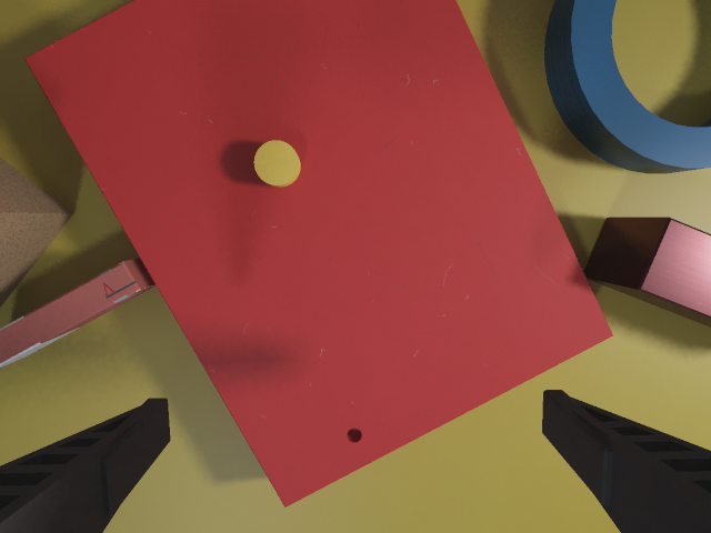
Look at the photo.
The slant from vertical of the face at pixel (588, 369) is 90°.
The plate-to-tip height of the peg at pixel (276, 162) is 0.010 meters.
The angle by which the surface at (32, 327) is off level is 0°.
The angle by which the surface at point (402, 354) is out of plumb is 90°.
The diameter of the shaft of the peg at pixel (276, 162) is 0.016 meters.
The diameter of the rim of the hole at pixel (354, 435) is 0.006 meters.
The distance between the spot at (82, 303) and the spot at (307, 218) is 0.091 meters.
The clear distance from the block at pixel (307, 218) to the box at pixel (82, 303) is 0.004 meters.
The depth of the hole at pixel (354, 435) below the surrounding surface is 0.005 meters.
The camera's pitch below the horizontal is 84°.
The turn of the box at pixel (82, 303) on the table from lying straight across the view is 28°.
